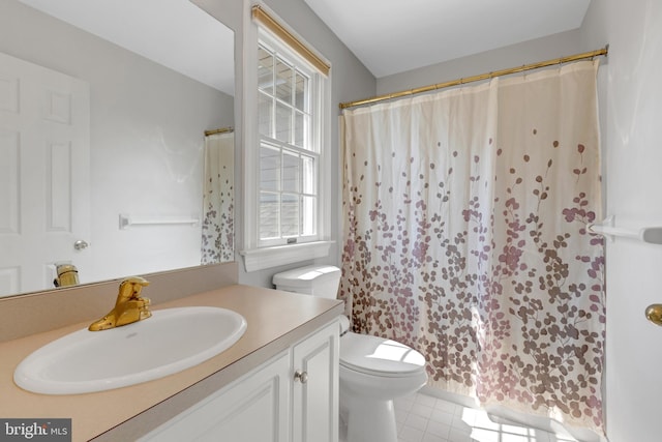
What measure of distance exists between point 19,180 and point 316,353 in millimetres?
933

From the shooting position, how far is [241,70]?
1.41m

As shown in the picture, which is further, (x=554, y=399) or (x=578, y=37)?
(x=578, y=37)

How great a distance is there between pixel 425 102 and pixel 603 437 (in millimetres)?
2067

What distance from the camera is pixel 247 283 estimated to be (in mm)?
1469

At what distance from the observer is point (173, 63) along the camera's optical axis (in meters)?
1.15

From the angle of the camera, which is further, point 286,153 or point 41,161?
point 286,153

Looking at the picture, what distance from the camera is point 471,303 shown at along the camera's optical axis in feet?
6.00

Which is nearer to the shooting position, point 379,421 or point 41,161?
point 41,161

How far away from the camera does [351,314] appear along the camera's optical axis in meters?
2.22

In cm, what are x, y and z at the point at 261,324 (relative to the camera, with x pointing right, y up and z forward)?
(-20, -30, 86)

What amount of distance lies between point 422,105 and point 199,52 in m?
1.34

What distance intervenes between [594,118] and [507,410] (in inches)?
67.0

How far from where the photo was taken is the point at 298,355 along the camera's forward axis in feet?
2.81

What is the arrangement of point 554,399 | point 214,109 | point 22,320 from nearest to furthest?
point 22,320
point 214,109
point 554,399

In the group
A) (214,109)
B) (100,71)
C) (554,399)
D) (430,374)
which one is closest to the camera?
(100,71)

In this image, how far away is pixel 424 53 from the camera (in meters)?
2.38

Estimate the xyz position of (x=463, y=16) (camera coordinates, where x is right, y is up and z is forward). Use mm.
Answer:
(860, 1325, 1940)

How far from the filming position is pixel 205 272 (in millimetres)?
1235

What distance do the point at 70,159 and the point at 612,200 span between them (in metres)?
2.13

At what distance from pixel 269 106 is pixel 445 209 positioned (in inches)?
48.3

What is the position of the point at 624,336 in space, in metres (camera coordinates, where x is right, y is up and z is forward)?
(1.24, -0.49, 1.27)

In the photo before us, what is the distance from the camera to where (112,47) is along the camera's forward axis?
0.96 m
